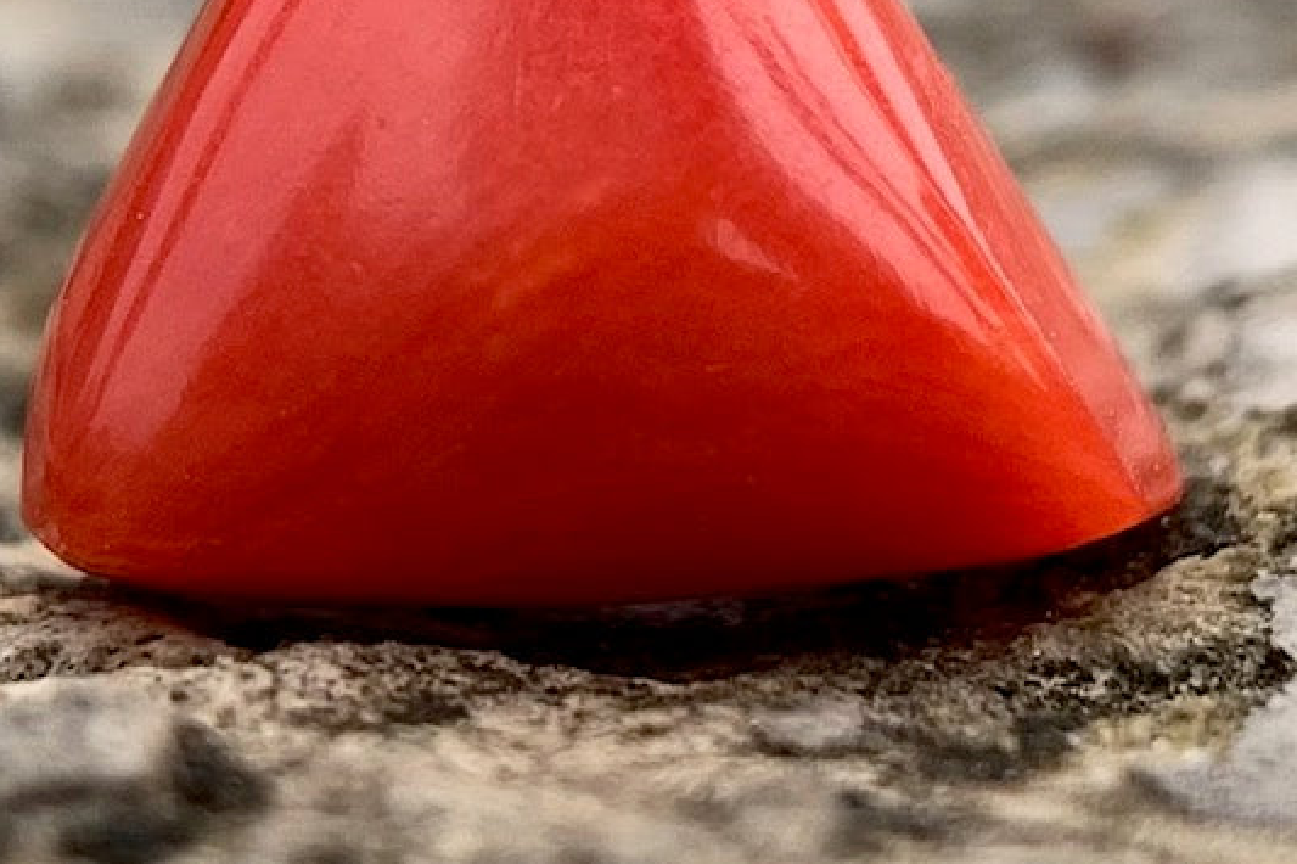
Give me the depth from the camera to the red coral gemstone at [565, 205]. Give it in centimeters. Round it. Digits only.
4
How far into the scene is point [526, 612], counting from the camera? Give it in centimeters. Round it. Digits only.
5
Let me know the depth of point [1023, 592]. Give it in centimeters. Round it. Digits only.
5
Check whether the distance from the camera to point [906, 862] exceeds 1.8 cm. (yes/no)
Yes
